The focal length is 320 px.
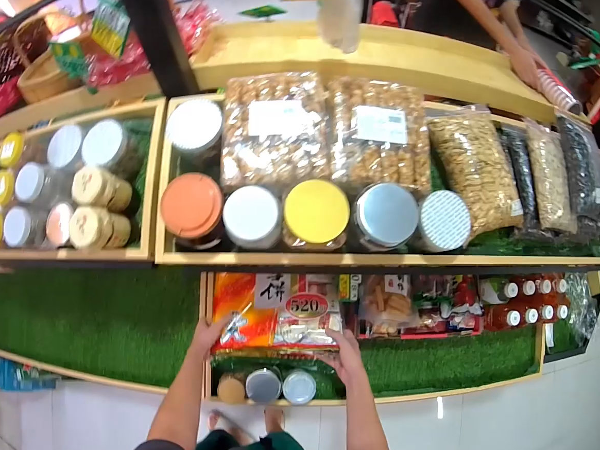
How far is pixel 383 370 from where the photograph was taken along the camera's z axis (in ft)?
2.859

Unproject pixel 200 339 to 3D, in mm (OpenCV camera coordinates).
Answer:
(-214, 248, 634)

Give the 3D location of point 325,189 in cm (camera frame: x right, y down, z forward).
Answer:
(3.7, -5.0, 45.2)

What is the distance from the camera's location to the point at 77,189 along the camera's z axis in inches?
16.57

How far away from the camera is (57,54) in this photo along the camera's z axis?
486mm

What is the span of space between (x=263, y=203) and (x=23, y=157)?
0.522m

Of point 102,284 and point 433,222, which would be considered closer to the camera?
point 433,222

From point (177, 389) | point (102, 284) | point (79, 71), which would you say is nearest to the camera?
point (177, 389)

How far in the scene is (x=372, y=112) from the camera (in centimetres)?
48.6

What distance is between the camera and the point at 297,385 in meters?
0.736

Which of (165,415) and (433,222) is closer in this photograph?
(165,415)

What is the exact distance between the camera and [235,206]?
40.7cm

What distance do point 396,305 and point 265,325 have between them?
0.338 meters

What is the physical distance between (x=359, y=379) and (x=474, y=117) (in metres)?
0.569

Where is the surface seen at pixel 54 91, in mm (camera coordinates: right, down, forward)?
(-646, -395, 614)

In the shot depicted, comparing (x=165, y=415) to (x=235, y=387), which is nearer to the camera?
(x=165, y=415)

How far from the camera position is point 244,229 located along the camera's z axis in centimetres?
41.2

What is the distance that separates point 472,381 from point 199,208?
1.012 m

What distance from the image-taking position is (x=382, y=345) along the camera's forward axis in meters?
0.898

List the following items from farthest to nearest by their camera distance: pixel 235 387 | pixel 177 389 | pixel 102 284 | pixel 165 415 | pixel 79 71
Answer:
pixel 102 284 → pixel 235 387 → pixel 79 71 → pixel 177 389 → pixel 165 415

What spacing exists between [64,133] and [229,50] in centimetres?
47.7

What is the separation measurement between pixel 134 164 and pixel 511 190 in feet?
2.420

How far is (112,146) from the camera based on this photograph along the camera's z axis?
48.5 centimetres
